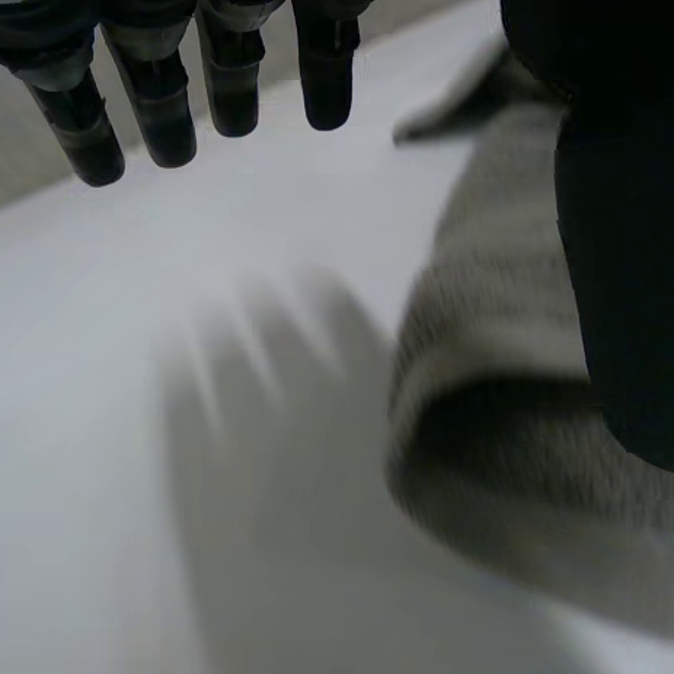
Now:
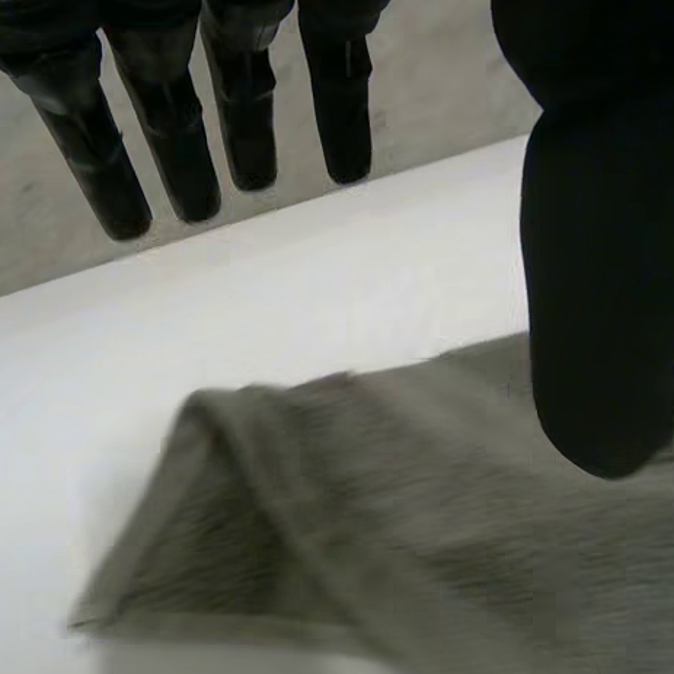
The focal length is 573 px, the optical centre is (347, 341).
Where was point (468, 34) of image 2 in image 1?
out of view
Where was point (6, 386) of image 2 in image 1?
[134, 241]
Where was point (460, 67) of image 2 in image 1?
out of view
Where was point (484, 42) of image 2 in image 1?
out of view
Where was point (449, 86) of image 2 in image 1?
out of view
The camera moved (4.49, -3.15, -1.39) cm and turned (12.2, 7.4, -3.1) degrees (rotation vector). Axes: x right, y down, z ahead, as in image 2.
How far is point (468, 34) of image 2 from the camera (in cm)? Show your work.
Same point in image 1: out of view, so can't triangulate
Depth by eye ≈ 76.0 cm
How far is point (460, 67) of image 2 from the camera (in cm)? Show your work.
Same point in image 1: out of view, so can't triangulate
Depth by eye ≈ 77.2 cm
